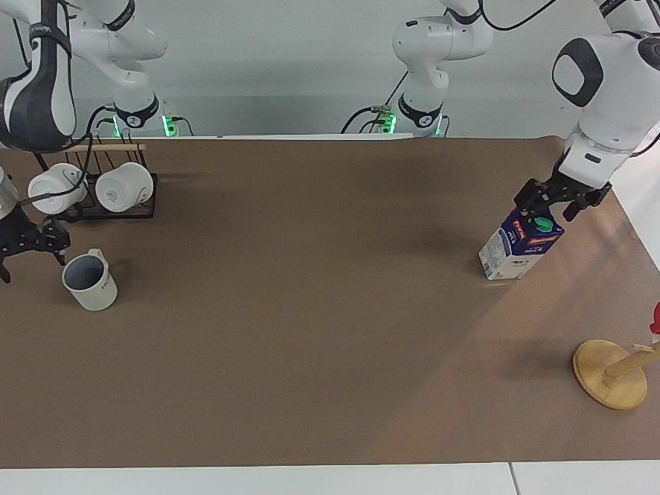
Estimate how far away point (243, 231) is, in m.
1.068
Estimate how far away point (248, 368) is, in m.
0.879
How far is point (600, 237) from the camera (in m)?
1.080
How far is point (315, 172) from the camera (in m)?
1.181
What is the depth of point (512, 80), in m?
1.874
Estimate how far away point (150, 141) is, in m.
1.345
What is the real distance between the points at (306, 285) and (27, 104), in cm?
61.9
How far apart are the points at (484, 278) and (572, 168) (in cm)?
37.7
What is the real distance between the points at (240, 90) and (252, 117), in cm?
15.7
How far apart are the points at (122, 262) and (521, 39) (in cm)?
165.6
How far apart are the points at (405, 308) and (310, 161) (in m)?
0.459
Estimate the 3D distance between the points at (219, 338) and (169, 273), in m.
0.190
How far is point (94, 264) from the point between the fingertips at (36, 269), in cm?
13.2
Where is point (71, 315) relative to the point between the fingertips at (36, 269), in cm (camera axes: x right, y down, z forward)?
0.2, 10.5, 12.9
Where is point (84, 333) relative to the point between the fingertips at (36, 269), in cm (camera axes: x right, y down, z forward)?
3.9, 13.7, 10.7
